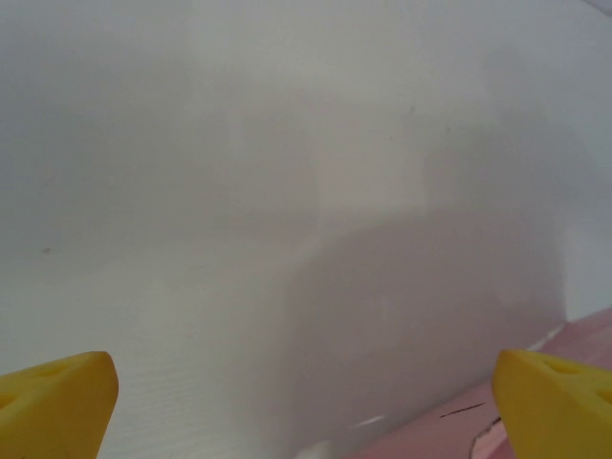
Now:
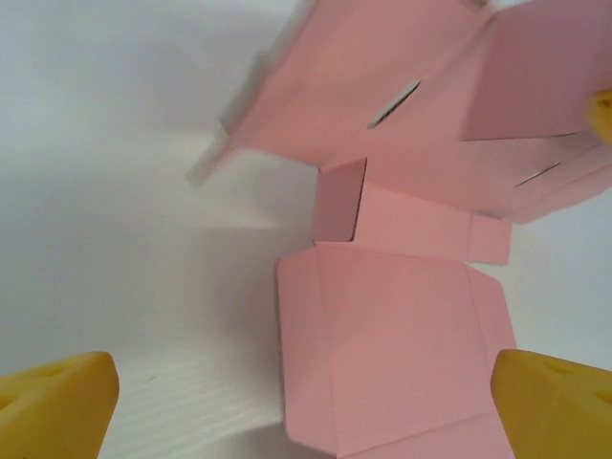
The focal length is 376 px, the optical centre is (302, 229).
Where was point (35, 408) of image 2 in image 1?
on the gripper
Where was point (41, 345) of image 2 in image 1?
out of view
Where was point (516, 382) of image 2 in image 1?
on the gripper
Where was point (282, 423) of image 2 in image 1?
out of view
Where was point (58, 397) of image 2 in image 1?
on the gripper
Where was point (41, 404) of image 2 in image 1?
on the gripper
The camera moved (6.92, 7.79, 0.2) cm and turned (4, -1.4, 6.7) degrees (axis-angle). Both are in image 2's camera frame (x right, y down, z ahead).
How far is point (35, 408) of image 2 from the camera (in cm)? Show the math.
Same point in image 1: it moves with the camera, so can't triangulate
Depth by eye ≈ 6.7 cm
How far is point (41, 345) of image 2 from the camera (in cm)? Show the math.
Same point in image 1: out of view, so can't triangulate
Depth by eye ≈ 15.2 cm
